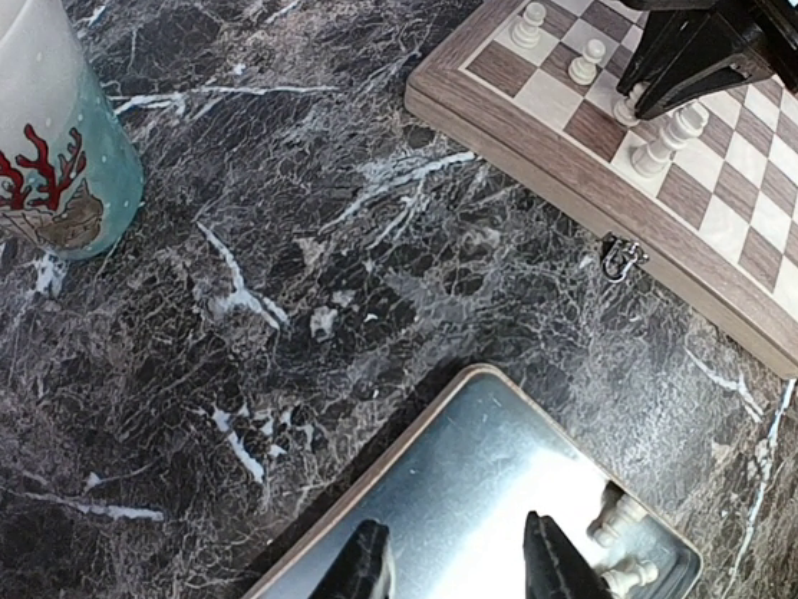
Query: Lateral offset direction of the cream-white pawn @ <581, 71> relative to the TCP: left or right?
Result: right
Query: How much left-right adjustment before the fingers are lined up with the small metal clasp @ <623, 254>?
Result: right by 0.091 m
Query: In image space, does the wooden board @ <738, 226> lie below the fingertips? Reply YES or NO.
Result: NO
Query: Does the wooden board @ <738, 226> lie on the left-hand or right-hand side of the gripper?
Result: right
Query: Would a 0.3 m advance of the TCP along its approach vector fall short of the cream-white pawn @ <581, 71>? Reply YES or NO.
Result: NO
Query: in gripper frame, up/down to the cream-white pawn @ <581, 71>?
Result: up by 0.090 m
